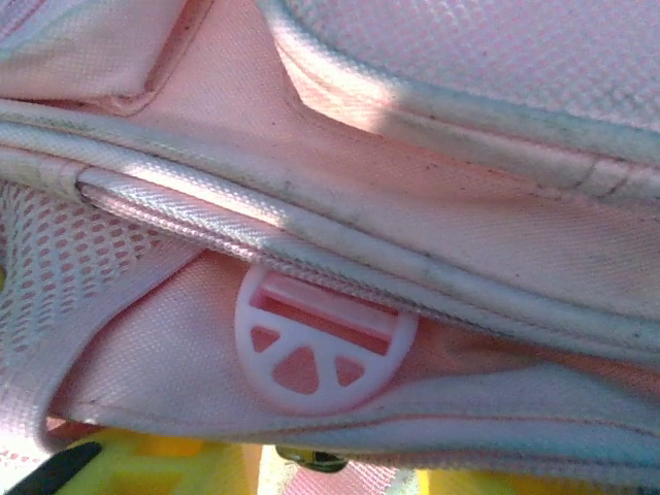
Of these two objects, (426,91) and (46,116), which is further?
(46,116)

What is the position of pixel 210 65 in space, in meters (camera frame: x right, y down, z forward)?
(-0.025, -0.038, 0.082)

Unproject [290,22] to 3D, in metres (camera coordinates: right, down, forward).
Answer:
(-0.007, -0.038, 0.067)

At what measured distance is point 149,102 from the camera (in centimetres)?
8.3

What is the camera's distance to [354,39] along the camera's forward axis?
65 millimetres

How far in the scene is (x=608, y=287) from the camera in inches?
2.54

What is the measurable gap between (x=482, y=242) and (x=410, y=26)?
37 mm

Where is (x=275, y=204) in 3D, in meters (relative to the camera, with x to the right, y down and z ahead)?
(-0.010, -0.008, 0.071)

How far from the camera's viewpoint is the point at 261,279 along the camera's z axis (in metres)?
0.07

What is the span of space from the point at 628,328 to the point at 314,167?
0.190ft

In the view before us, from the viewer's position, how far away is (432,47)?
62mm

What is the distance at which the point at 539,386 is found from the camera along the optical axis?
6.5 centimetres

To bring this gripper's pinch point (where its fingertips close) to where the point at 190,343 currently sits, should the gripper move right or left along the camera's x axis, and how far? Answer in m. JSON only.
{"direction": "left", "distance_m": 0.027}

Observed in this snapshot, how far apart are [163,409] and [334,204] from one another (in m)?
0.04

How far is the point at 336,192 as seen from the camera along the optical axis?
7.1cm

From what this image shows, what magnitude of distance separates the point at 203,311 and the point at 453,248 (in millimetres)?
47

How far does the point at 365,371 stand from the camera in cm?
6.9

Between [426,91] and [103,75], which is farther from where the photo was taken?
[103,75]

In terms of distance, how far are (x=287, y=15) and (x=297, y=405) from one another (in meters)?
0.07

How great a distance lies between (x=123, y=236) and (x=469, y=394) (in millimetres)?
72

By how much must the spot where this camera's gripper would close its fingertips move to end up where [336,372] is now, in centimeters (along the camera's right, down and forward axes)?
(0.0, -1.4, -2.3)

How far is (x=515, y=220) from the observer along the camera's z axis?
69 millimetres

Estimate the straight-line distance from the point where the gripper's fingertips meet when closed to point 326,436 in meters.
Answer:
0.03
